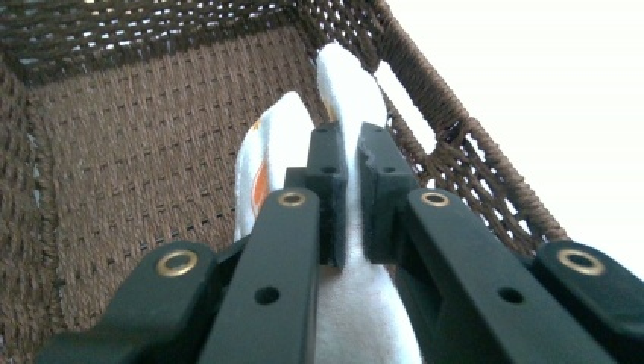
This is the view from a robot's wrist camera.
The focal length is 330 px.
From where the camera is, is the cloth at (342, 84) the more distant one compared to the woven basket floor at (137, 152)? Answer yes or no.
No.

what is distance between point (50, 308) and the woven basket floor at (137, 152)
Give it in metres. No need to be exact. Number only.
0.12

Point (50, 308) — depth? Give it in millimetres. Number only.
204

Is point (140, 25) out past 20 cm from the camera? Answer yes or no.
Yes.

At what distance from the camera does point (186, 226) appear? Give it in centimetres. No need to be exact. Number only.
24

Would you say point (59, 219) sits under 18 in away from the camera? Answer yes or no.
Yes.

